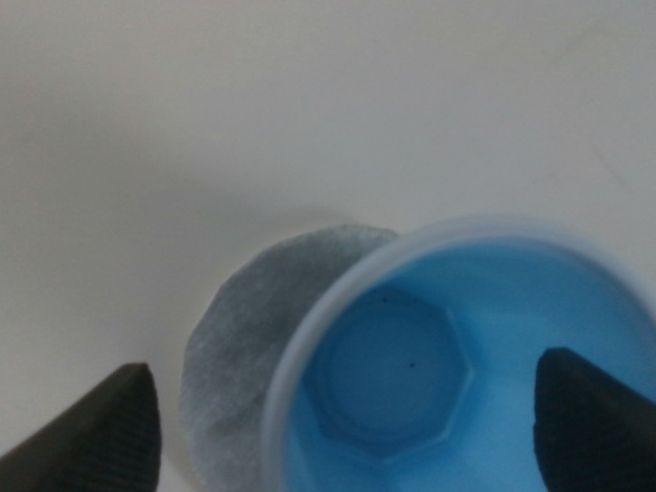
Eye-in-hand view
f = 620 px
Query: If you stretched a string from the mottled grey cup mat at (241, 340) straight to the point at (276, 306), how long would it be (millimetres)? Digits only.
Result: 14
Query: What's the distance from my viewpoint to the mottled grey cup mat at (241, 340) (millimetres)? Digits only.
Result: 176
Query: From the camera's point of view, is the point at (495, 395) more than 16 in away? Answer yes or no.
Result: no
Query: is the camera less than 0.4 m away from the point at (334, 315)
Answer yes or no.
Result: yes
